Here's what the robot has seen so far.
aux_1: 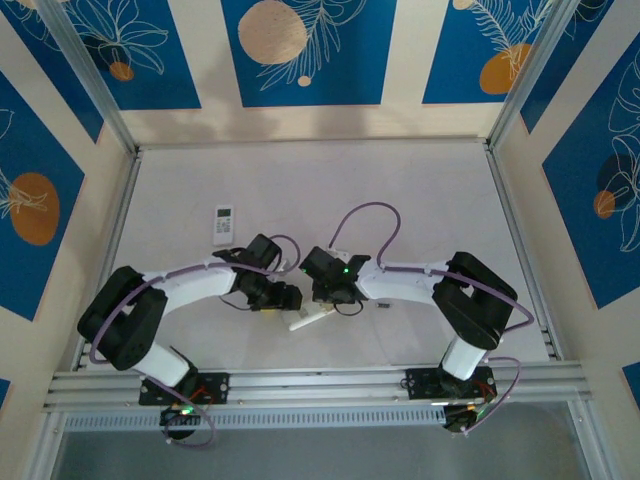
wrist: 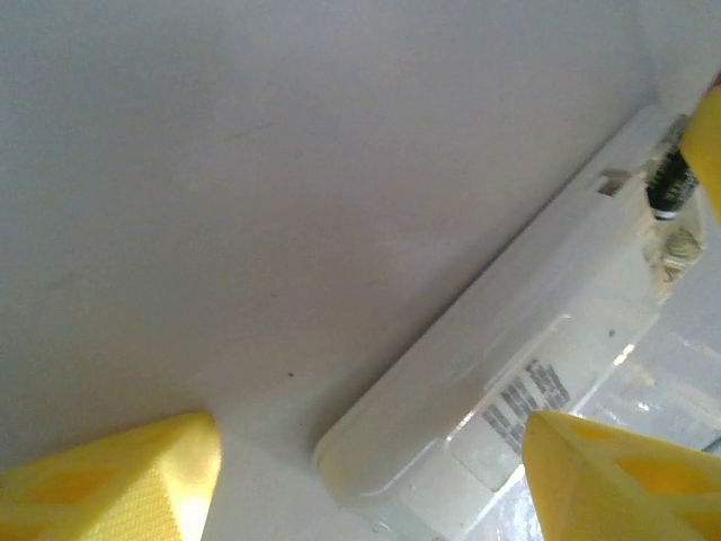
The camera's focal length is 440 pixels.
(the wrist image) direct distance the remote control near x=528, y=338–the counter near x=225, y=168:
7.5 centimetres
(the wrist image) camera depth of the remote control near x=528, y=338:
10.3 centimetres
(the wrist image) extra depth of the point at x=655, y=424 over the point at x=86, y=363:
11.6 centimetres
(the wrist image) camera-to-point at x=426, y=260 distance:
10.2 centimetres
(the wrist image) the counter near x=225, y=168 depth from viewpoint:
7.6 centimetres
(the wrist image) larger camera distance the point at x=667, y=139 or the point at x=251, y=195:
the point at x=667, y=139
